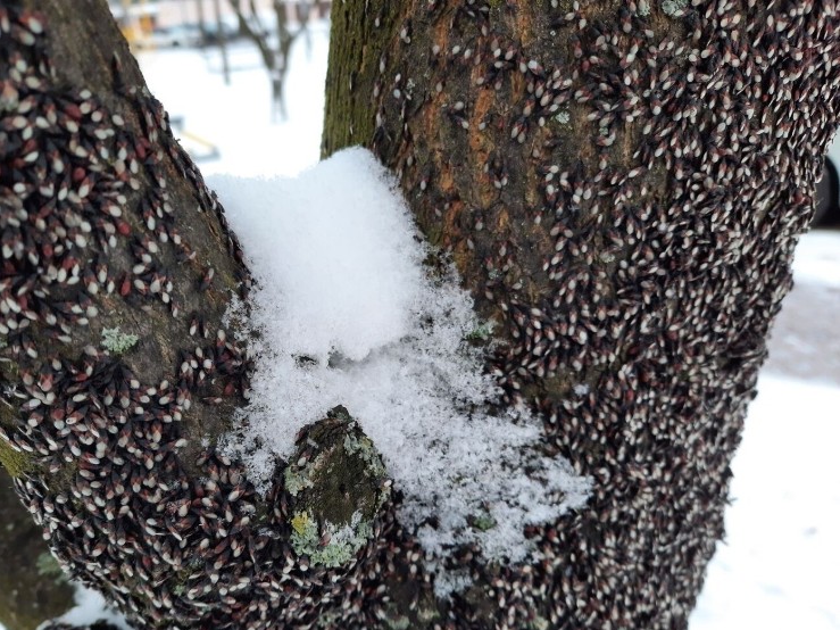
What's the physical length of the knot on tree trunk? Roughly is fine.
Answer: 49 millimetres.
Across, is the knot on tree trunk bigger than 20 millimetres? Reply YES or NO.
Answer: YES.
I need the width of the snow patch on tree at (382, 361). Roughly is fine.
Answer: 89 millimetres.
Give me the range from the camera to the knot on tree trunk. Roughly is fine.
Answer: 251 millimetres.
